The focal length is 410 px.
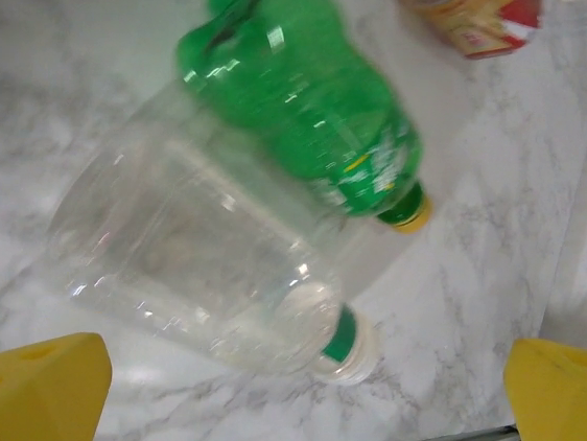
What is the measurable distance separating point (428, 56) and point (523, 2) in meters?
0.064

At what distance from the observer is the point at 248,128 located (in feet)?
0.516

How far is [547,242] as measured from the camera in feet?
1.846

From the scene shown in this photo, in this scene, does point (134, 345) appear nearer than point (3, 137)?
No

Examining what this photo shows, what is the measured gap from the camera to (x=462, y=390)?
0.425m

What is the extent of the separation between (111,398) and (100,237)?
6.8 cm

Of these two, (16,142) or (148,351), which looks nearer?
(16,142)

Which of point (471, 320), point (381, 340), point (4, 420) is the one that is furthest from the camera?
point (471, 320)

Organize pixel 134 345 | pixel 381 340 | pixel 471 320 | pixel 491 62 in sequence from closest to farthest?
pixel 134 345, pixel 381 340, pixel 491 62, pixel 471 320

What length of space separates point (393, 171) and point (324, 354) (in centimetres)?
9.0

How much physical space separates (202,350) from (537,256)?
0.508 m

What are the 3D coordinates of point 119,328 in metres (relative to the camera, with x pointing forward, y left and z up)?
(0.164, 0.070, -0.044)

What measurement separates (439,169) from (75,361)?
11.62 inches

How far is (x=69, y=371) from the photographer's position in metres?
0.082

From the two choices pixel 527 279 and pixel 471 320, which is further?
pixel 527 279

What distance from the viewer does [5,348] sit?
0.139m

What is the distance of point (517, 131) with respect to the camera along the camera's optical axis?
1.389 feet

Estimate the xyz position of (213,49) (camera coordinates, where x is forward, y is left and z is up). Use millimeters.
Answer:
(139, 27, 57)

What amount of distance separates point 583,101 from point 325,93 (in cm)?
60.3

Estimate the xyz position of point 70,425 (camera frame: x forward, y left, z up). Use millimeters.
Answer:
(83, 45, -42)

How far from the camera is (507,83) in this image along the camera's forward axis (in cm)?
38.8

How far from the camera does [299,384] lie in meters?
0.245

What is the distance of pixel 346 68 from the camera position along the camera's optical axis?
0.509 feet
